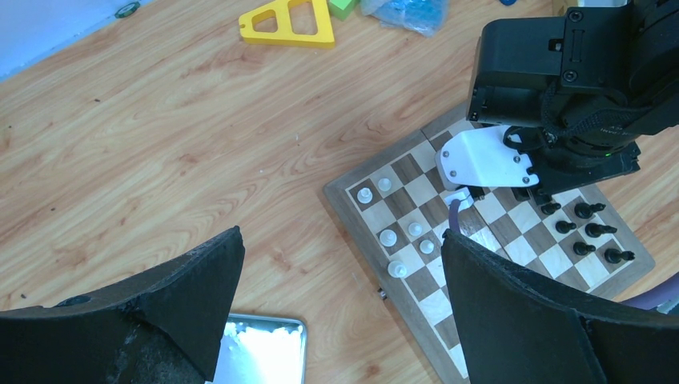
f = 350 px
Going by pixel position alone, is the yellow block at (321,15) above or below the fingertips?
The yellow block at (321,15) appears above the fingertips in the shot.

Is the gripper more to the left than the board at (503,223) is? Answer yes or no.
yes

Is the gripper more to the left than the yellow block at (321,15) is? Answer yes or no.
no

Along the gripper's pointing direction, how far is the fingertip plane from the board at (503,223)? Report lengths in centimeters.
15.2 cm or so.

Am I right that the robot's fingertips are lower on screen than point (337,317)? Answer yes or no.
No.

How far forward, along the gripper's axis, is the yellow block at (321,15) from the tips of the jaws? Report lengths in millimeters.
Around 410 mm forward.

